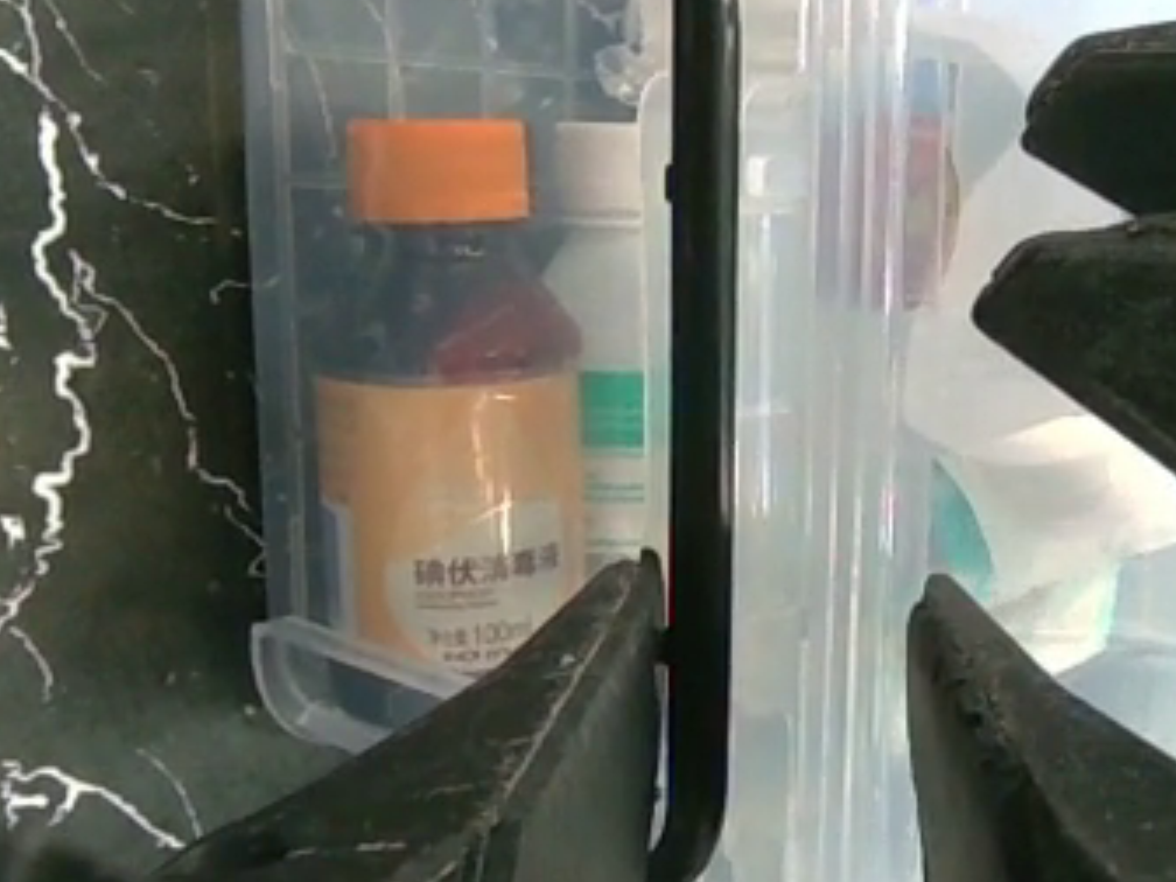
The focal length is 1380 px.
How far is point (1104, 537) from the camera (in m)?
0.221
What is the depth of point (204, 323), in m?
0.222
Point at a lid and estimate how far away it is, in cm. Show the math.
Location: (414, 169)
Edges: (348, 171), (526, 171)
Span in pixels = 526 − 348 = 178 px
Real span ≈ 2.8 cm
Distance = focal length × real span ÷ span in pixels = 1380 × 2.8 ÷ 178 = 21.7 cm
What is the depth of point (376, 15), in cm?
20.9
